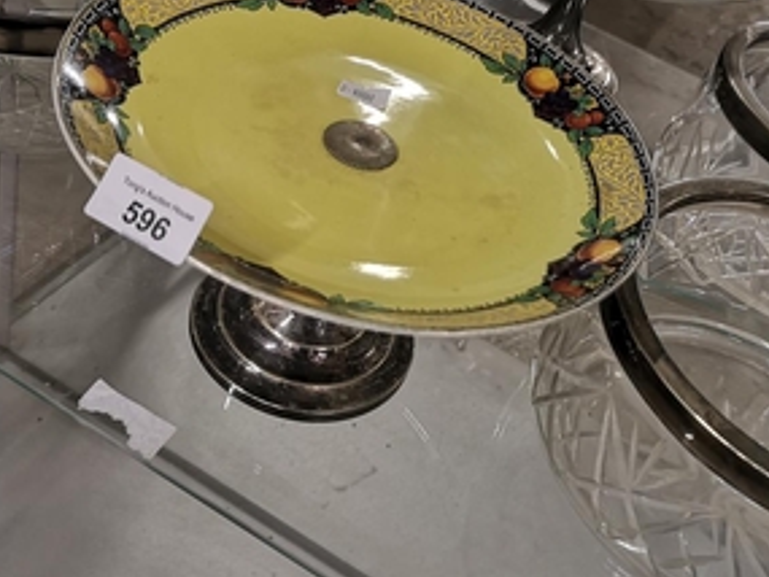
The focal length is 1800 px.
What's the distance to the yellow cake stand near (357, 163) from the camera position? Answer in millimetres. 651
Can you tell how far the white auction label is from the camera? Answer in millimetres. 589
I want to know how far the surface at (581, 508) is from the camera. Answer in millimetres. 700
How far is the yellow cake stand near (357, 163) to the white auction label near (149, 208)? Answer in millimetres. 93
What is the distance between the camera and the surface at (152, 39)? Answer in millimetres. 647
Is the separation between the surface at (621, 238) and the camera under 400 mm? No.
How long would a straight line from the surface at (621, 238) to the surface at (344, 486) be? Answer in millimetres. 152
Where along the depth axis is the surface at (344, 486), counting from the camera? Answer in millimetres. 686
